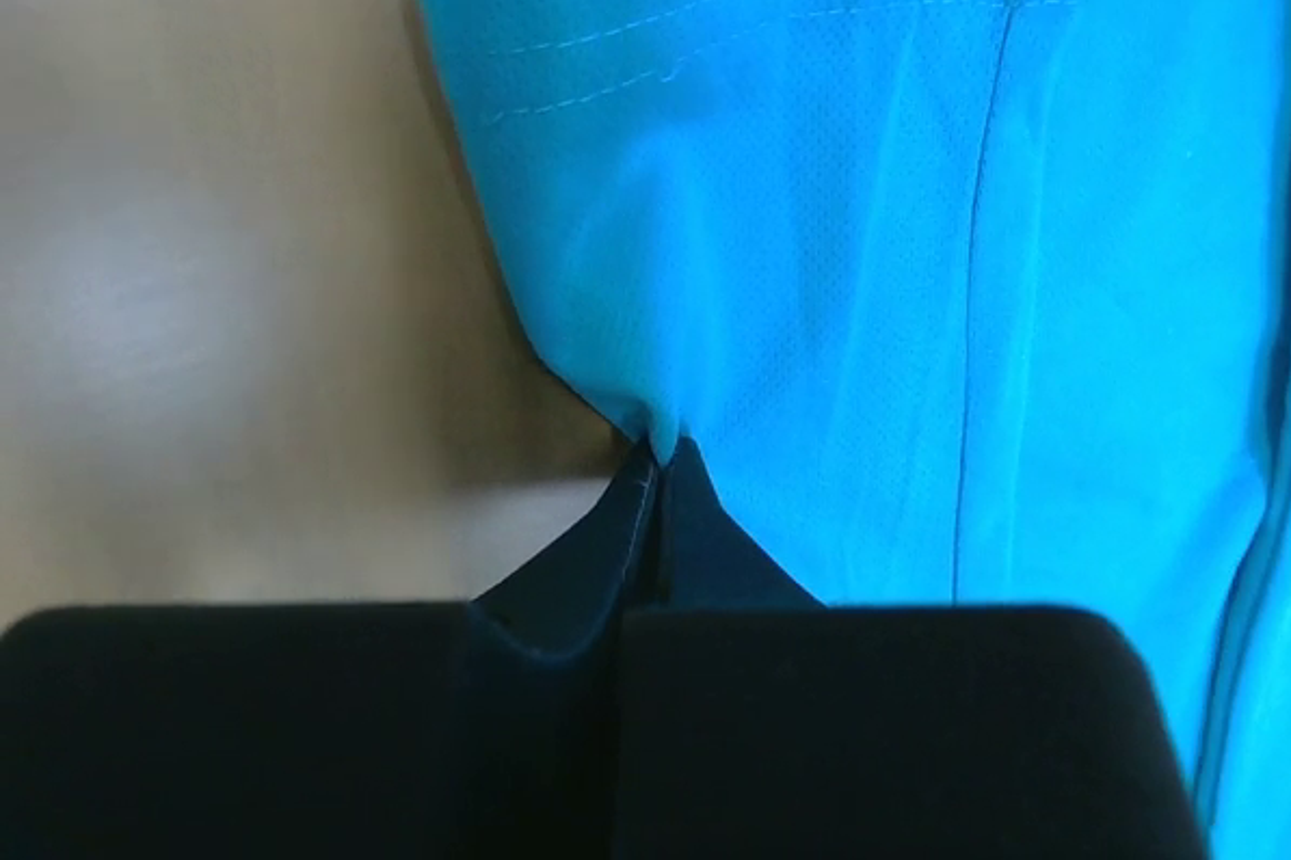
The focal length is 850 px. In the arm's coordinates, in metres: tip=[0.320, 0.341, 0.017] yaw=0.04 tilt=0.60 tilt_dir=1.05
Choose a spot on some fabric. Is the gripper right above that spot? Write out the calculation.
Fabric: at (904, 167)
Spot straight below the gripper: (660, 454)
Offset right in the picture ≈ 0.046 m
Offset up in the picture ≈ 0.047 m
Picture right, in the arm's axes = (cos(yaw), sin(yaw)) = (cos(0.04), sin(0.04)) = (0.999, 0.040)
Picture up, in the arm's axes = (-sin(yaw), cos(yaw)) = (-0.040, 0.999)
Move = offset right × picture right + offset up × picture up = 0.046 × (0.999, 0.040) + 0.047 × (-0.040, 0.999) = (0.044, 0.049) m
Target = tip + move = (0.320, 0.341) + (0.044, 0.049) = (0.364, 0.390) m
Length of the move = √(0.044² + 0.049²) = 0.066 m
Lined up (within 0.02 m)? 0.066 ≥ 0.02, so no
